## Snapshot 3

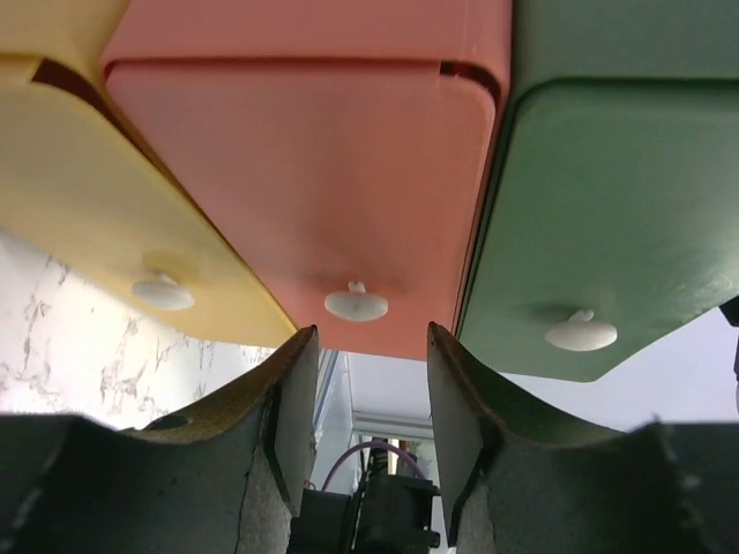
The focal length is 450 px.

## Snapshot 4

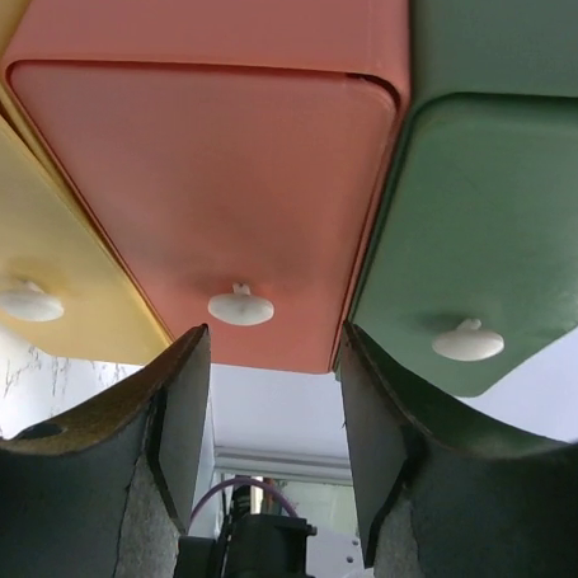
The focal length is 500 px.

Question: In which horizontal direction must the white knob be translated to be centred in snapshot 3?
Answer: left

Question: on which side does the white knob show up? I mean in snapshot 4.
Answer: right

